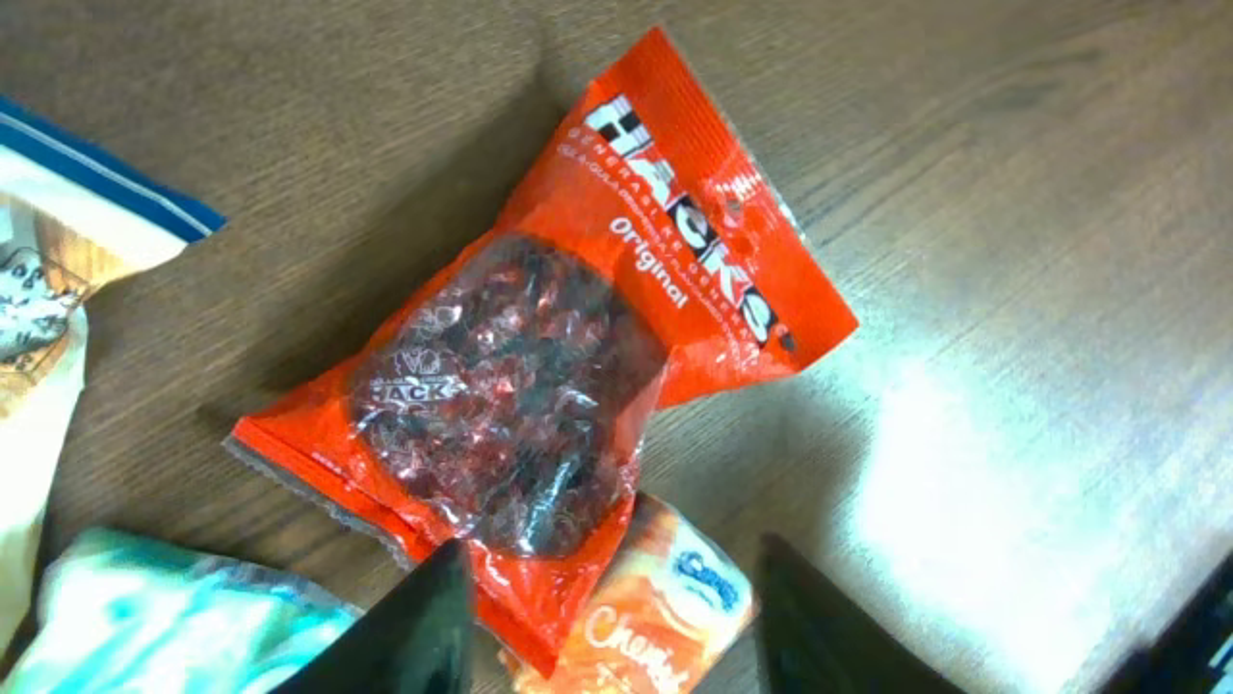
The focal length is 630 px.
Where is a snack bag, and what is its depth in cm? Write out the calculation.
Position in the image: (640, 297)
Opposite edges: (397, 545), (769, 187)
Apparent span = sqrt((769 - 397)^2 + (545 - 187)^2) = 516 px
Real span: about 15.1 cm
Depth = focal length * real span / apparent span = 630 * 15.1 / 516 = 18.4 cm
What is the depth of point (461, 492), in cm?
16.8
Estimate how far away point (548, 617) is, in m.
0.17
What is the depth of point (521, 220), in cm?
17.8
